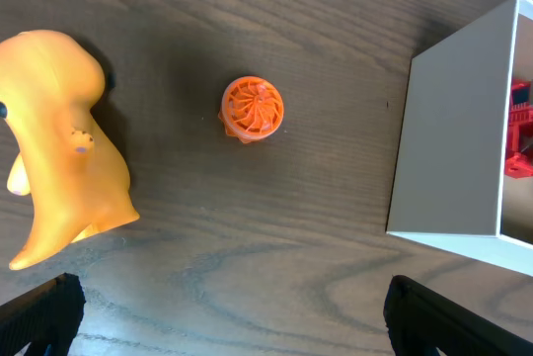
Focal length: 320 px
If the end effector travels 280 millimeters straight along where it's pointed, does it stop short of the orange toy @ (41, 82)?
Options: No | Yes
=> No
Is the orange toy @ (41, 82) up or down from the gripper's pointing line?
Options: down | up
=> up
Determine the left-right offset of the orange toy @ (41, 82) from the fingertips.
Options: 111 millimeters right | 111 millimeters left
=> 111 millimeters left
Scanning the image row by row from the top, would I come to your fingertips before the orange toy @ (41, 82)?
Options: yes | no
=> no
